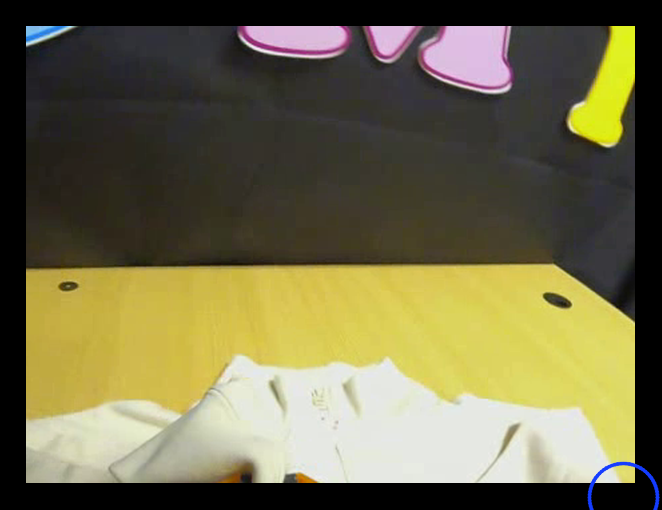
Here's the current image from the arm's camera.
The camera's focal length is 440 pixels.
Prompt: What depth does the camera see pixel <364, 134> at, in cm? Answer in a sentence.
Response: The distance between the lens and pixel <364, 134> is 49.1 cm.

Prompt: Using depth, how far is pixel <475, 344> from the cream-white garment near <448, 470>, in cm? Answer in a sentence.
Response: The Euclidean distance from pixel <475, 344> to the cream-white garment near <448, 470> measures 21.9 cm.

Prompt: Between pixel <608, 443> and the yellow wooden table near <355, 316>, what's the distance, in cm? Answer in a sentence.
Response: Taking depth into account, pixel <608, 443> and the yellow wooden table near <355, 316> are 34.5 cm apart.

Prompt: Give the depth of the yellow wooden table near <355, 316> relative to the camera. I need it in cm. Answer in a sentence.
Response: The scene depth at the yellow wooden table near <355, 316> is 51.4 cm.

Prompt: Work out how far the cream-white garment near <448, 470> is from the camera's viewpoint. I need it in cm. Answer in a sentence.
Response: The range from the camera to the cream-white garment near <448, 470> is 29.3 cm.

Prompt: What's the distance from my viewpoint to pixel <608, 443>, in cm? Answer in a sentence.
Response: From the viewpoint of this photo, pixel <608, 443> is 33.0 cm away.

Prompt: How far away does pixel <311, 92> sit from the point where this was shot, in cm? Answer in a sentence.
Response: From where the picture was taken, pixel <311, 92> is about 43.7 cm away.

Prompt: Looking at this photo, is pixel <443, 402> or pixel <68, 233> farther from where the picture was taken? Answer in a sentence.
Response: Out of pixel <443, 402> and pixel <68, 233>, the one further from the camera is pixel <68, 233>.

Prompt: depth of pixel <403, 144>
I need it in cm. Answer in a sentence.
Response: Pixel <403, 144> lies at roughly 51.3 cm from the camera.

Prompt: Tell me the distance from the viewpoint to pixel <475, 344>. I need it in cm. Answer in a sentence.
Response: In this image, the depth of pixel <475, 344> is roughly 48.4 cm.

